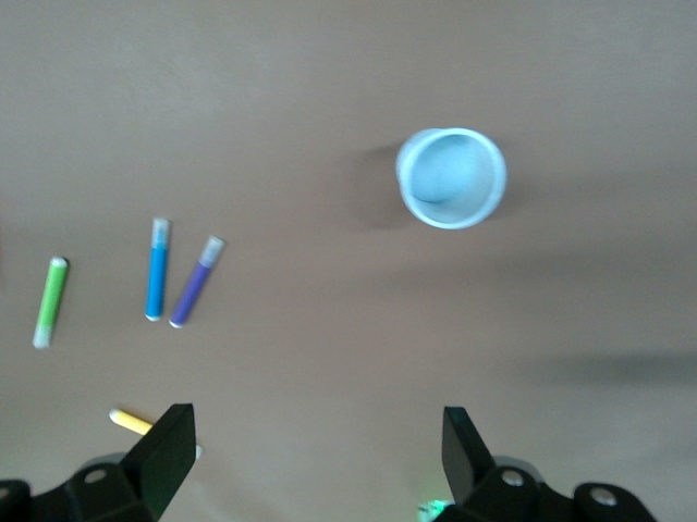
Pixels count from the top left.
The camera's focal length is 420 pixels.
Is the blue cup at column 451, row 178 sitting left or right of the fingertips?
Right
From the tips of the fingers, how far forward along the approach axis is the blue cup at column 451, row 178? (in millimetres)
320 millimeters
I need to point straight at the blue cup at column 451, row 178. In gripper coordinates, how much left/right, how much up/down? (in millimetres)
Right by 125 millimeters, up by 117 millimeters
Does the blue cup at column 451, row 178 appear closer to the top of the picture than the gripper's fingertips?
Yes
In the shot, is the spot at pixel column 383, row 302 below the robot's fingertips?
No
